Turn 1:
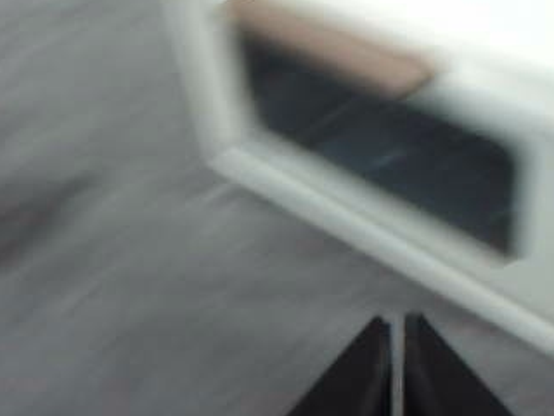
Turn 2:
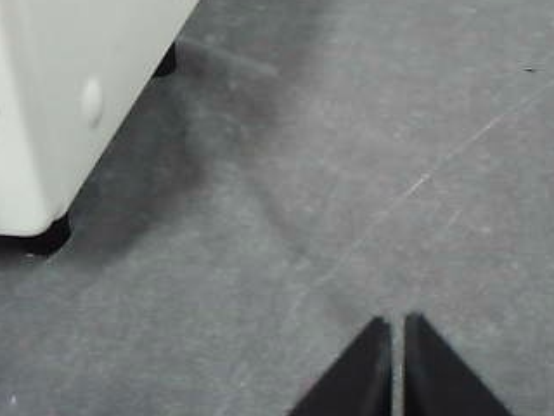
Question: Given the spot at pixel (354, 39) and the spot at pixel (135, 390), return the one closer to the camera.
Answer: The spot at pixel (135, 390)

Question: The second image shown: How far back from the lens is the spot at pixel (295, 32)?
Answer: 46.4 centimetres

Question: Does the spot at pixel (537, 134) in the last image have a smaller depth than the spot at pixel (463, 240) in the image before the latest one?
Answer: Yes

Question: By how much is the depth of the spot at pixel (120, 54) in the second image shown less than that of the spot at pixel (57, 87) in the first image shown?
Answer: 43.3 centimetres

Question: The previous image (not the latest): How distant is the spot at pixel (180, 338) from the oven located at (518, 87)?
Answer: 27.8 centimetres

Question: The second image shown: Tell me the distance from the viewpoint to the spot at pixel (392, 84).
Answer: 41.2 centimetres

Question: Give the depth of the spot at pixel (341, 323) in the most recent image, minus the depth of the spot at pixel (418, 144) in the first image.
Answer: -14.9 centimetres

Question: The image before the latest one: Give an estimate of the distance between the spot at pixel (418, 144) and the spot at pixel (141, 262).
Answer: 23.4 centimetres

